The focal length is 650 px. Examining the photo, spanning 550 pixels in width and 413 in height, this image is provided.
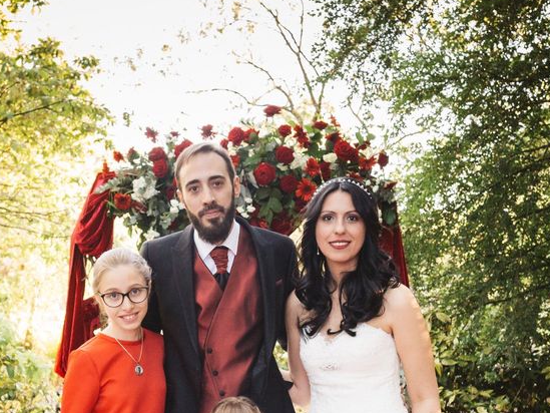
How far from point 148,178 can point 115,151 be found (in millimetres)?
296

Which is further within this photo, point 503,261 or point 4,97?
point 4,97

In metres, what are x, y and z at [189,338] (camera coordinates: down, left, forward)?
(0.54, 0.35, 2.65)

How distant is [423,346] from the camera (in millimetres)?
2638

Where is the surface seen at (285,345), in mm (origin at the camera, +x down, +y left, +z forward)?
(661, -47, 3092)

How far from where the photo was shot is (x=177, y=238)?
2904 millimetres

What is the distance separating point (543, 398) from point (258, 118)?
3.22m

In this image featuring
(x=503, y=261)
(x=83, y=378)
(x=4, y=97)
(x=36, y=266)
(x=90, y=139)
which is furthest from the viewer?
(x=36, y=266)

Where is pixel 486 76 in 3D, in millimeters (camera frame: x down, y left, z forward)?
(-850, -1385, 4249)

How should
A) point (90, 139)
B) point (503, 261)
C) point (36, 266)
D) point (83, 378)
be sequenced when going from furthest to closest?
1. point (36, 266)
2. point (90, 139)
3. point (503, 261)
4. point (83, 378)

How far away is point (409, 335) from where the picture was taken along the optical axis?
264 centimetres

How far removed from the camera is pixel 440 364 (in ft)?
17.9

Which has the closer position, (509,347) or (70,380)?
(70,380)

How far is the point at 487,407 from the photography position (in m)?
5.32

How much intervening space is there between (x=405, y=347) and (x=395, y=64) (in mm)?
2644

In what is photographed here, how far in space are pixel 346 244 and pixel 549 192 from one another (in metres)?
2.20

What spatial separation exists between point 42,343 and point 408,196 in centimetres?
1349

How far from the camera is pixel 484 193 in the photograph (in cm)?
436

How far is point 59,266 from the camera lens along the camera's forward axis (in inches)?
502

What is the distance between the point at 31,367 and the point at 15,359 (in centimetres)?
29

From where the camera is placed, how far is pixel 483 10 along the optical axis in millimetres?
4392

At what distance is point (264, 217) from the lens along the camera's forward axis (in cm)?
354

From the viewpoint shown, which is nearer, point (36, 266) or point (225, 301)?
point (225, 301)
